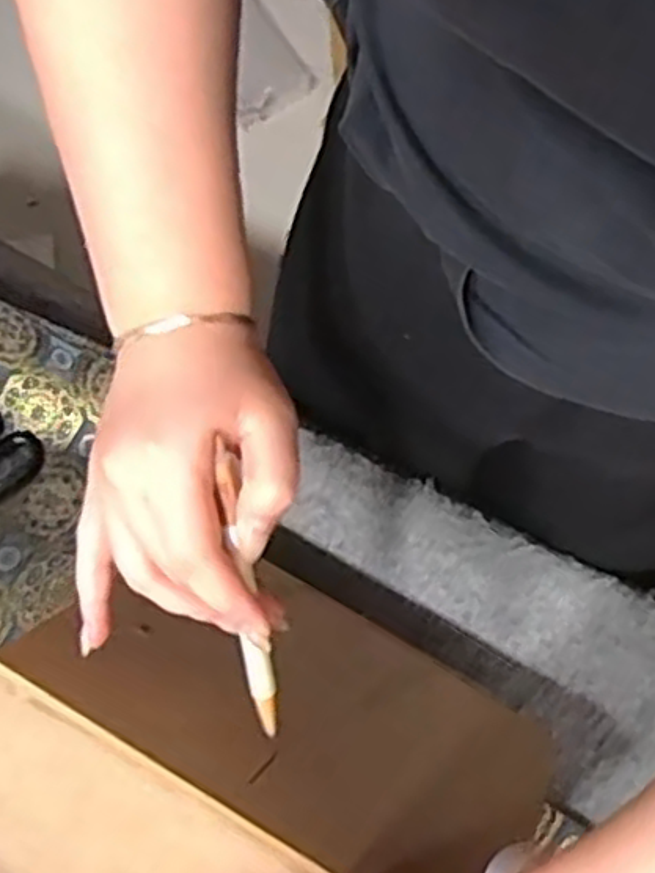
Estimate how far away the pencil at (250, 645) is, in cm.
41.1
